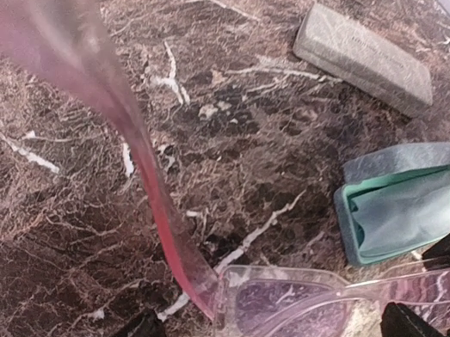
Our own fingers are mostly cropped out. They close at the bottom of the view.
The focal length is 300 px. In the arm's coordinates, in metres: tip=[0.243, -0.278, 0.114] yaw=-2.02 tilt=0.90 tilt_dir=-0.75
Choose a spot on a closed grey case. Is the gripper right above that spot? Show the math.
Closed grey case: pixel (361, 57)
Spot straight below the gripper: (247, 317)
Error right in the picture ~ 0.115 m
Error up in the picture ~ 0.219 m
Picture right, in the arm's axes = (cos(yaw), sin(yaw)) = (cos(-2.02), sin(-2.02)) = (-0.434, -0.901)
Picture up, in the arm's axes = (-sin(yaw), cos(yaw)) = (0.901, -0.434)
Move = error right * picture right + error up * picture up = 0.115 * (-0.434, -0.901) + 0.219 * (0.901, -0.434) = (0.147, -0.199) m
Target = tip + move = (0.243, -0.278) + (0.147, -0.199) = (0.390, -0.477) m
Distance to move = sqrt(0.147**2 + (-0.199)**2) = 0.247 m
Lined up (within 0.02 m)? 0.247 >= 0.02, so no
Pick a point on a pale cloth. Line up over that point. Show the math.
Pale cloth: pixel (400, 214)
Spot straight below the gripper: (247, 317)
Error right in the picture ~ 0.152 m
Error up in the picture ~ 0.072 m
Picture right, in the arm's axes = (cos(yaw), sin(yaw)) = (cos(-2.02), sin(-2.02)) = (-0.434, -0.901)
Picture up, in the arm's axes = (-sin(yaw), cos(yaw)) = (0.901, -0.434)
Move = error right * picture right + error up * picture up = 0.152 * (-0.434, -0.901) + 0.072 * (0.901, -0.434) = (-0.001, -0.168) m
Target = tip + move = (0.243, -0.278) + (-0.001, -0.168) = (0.242, -0.446) m
Distance to move = sqrt((-0.001)**2 + (-0.168)**2) = 0.168 m
Lined up to begin with (within 0.02 m)? 0.168 >= 0.02, so no
